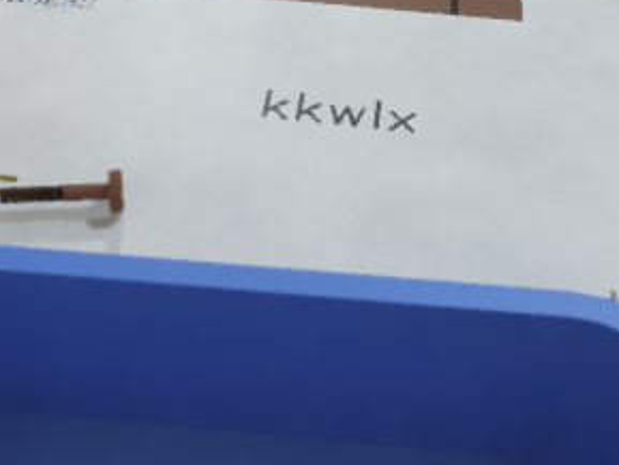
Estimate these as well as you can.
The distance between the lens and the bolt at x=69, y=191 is 22.7cm.
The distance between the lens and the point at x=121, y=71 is 27.0cm.
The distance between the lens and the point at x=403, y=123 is 26.0cm.
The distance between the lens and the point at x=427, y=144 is 25.5cm.
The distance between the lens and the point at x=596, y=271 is 22.7cm.
